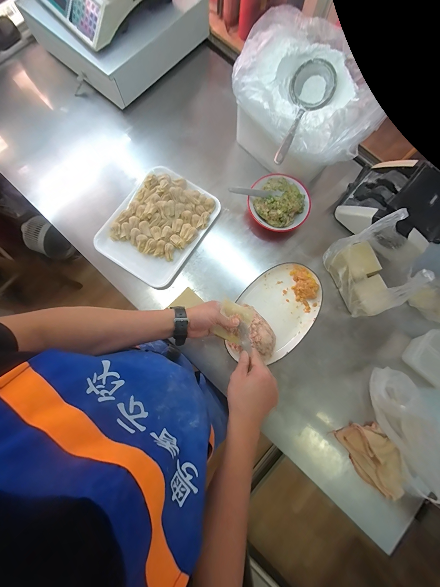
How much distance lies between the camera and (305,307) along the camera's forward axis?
0.639 metres

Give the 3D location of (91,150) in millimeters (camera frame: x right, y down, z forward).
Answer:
(-560, -620, 1007)

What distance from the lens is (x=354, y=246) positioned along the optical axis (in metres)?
0.592

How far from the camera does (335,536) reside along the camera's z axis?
1.337m

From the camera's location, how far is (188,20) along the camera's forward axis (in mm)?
708

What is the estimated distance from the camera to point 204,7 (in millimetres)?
718

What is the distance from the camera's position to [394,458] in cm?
56.9

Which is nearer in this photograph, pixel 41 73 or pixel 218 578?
pixel 218 578

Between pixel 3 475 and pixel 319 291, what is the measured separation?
2.109ft

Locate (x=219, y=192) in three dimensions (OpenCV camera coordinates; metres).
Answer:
(-0.001, -0.311, 0.712)

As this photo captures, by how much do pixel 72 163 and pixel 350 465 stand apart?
4.904 ft

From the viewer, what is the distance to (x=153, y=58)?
0.707 meters

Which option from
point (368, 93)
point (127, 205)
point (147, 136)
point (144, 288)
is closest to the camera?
point (368, 93)

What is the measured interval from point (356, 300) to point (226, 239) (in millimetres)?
380

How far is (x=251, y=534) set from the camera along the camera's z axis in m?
1.191

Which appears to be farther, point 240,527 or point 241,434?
point 241,434

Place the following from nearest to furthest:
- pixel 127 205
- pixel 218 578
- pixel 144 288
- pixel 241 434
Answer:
pixel 218 578 → pixel 241 434 → pixel 127 205 → pixel 144 288

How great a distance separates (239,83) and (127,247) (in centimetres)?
49.7

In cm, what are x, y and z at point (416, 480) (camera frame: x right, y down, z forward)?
(51.6, 49.1, 60.7)

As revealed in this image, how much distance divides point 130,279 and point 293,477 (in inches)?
61.01

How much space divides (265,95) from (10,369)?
2.227ft

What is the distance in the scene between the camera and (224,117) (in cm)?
85.5
